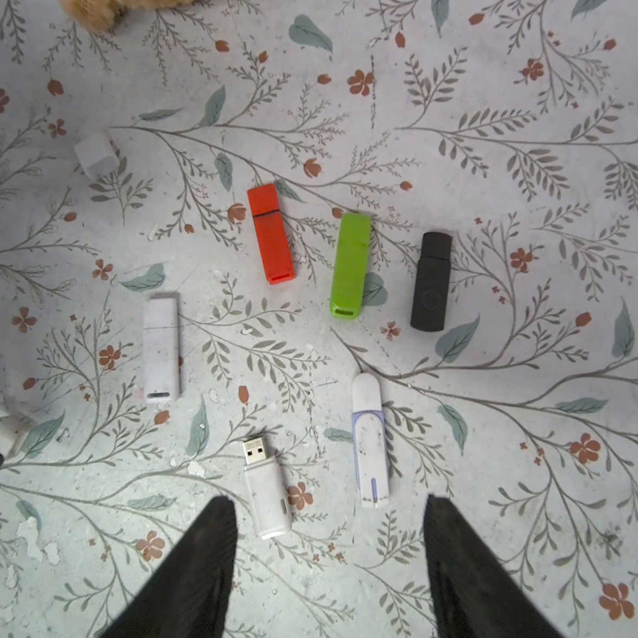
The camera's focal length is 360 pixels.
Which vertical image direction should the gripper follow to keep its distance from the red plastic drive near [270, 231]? down
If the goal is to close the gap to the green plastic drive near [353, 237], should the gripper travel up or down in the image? up
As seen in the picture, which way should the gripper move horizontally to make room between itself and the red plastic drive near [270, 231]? right
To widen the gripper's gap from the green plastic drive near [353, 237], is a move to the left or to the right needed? left
